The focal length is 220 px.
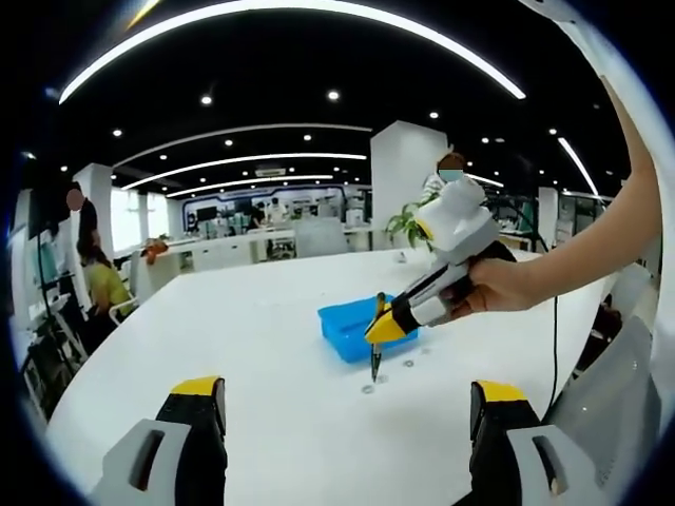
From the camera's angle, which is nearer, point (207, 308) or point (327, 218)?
point (207, 308)

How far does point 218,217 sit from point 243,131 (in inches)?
97.27

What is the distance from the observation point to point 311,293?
0.666m

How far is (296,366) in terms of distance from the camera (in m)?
0.334

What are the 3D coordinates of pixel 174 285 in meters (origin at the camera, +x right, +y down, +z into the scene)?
(-0.795, 0.054, 0.778)

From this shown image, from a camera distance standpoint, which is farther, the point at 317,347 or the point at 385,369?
the point at 317,347

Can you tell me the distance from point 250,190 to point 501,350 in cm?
571.6

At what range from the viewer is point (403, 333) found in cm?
22.2

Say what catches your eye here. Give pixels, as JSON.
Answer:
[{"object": "tweezers", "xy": [373, 357]}]

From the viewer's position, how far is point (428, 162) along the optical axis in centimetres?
291.9

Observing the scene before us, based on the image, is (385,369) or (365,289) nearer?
(385,369)

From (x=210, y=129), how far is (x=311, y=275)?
3.578m

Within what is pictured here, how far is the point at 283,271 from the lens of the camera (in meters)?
0.928

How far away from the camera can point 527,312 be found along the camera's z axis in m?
0.439

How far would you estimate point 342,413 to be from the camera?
23.9cm

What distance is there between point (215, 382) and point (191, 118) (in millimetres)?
3820

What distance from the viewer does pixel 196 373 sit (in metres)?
0.287

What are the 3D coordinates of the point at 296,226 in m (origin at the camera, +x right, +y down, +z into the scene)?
(-0.437, -0.389, 1.776)
